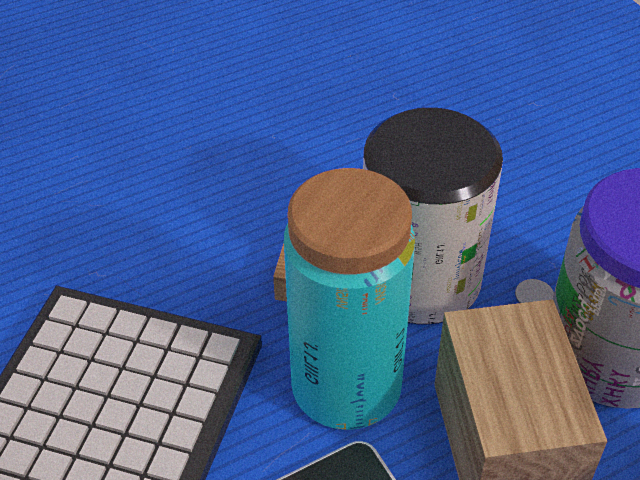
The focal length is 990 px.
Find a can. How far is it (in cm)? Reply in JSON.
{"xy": [442, 201], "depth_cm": 50.4}
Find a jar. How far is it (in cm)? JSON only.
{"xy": [348, 295], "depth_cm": 44.6}
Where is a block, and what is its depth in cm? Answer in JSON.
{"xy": [515, 396], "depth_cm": 47.3}
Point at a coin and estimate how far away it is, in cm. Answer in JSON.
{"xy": [533, 291], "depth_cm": 59.8}
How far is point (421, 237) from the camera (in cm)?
52.4
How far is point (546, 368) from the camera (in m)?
0.48
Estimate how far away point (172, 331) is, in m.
0.56
